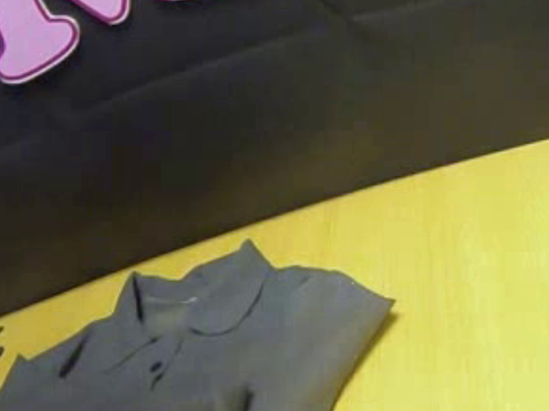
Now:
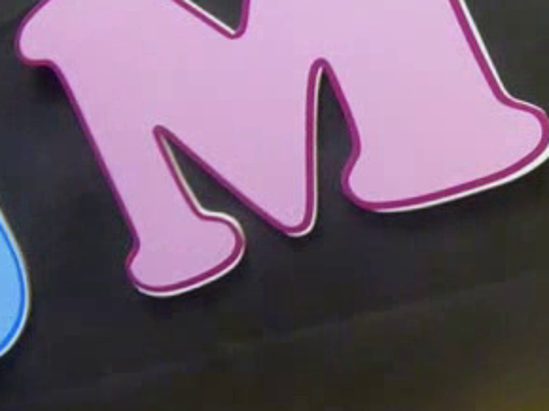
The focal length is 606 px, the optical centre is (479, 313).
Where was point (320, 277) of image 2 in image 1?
[132, 55]
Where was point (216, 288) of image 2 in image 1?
[57, 71]
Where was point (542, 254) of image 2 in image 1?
[291, 28]
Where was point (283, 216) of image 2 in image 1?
[105, 11]
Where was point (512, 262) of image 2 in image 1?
[269, 35]
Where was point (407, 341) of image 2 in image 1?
[198, 106]
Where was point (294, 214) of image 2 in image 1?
[113, 9]
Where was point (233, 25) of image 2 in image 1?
out of view
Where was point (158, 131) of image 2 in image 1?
out of view
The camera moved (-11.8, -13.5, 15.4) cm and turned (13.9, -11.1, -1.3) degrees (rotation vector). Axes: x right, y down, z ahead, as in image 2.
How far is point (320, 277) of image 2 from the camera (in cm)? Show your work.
Same point in image 1: (132, 55)
Lens distortion: too large to triangulate
Estimated depth ≈ 46.5 cm
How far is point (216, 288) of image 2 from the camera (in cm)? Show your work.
Same point in image 1: (57, 71)
Lens distortion: too large to triangulate
Estimated depth ≈ 46.8 cm
